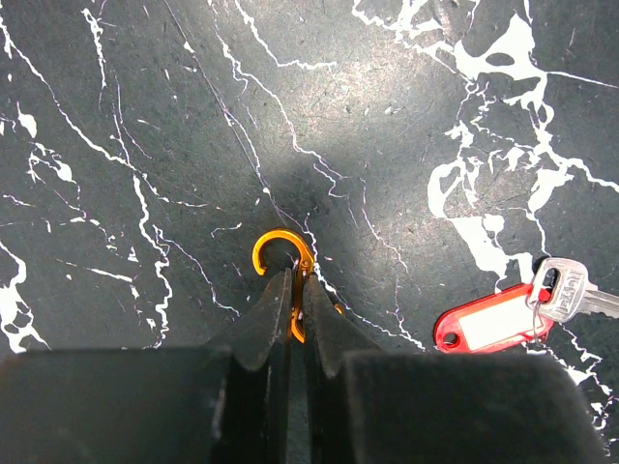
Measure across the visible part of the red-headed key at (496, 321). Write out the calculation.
Actual size: about 4.0 cm
Edges: (434, 340), (532, 311)
Size in the image = sqrt((532 - 434)^2 + (340 - 311)^2) = 102 px
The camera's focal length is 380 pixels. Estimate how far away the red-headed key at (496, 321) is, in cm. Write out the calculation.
Depth = focal length * actual size / size in the image = 380 * 4.0 / 102 = 14.9 cm
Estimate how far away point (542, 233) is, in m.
0.145
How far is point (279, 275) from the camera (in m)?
0.137
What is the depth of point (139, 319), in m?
0.158
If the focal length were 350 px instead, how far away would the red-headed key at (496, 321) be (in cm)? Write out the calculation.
Depth = focal length * actual size / size in the image = 350 * 4.0 / 102 = 13.7 cm
